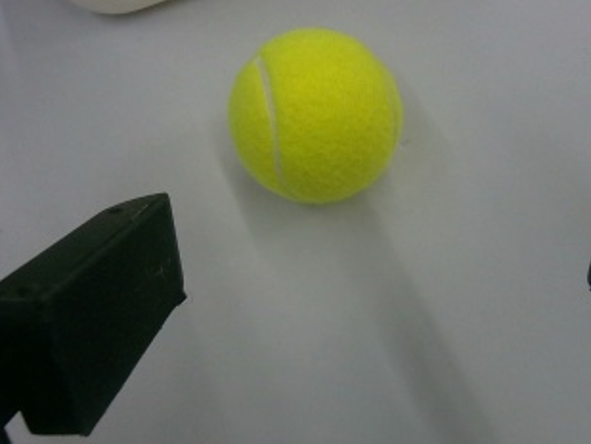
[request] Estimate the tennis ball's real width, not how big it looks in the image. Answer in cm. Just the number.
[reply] 6.3
